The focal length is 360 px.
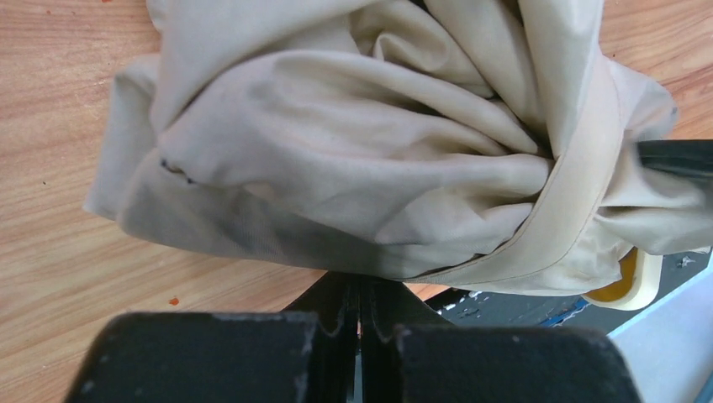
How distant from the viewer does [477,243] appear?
8.2 centimetres

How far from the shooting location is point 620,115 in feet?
0.283

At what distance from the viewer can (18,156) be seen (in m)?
0.095

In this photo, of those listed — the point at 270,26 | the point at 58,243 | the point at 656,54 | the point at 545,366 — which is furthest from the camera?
the point at 656,54

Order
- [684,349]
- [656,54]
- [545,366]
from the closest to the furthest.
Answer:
[545,366] < [656,54] < [684,349]

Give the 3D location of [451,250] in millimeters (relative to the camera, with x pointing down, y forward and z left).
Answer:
(11, 84, -20)

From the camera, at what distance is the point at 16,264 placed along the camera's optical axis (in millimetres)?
104

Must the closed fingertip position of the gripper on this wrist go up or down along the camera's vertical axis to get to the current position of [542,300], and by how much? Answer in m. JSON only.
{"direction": "down", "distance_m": 0.044}

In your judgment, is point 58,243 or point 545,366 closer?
point 545,366

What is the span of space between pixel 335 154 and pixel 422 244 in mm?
27

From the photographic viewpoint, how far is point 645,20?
0.174 metres

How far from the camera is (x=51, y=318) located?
11.4cm

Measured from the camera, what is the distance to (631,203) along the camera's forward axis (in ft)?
0.307

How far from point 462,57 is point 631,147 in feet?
0.166

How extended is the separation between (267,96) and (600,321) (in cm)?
30.6

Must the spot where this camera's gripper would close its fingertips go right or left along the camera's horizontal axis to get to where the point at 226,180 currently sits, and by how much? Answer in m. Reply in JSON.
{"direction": "left", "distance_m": 0.027}

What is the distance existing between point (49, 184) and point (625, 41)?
0.239 m

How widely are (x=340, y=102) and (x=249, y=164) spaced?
23mm

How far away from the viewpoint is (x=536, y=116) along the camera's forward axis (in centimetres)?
8.3

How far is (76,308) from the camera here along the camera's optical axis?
0.116 metres

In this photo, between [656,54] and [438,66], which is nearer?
[438,66]

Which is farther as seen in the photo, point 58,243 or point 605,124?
point 58,243

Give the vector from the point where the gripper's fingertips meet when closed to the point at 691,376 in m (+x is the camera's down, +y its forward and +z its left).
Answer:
(0.199, 0.303, -0.414)

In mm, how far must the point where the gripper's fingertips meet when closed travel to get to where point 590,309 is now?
209

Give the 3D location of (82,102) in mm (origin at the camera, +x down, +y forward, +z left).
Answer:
(-28, 96, 75)

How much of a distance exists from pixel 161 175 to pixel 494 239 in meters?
0.075

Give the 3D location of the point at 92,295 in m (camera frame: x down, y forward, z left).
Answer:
(0.030, 0.116, 0.088)
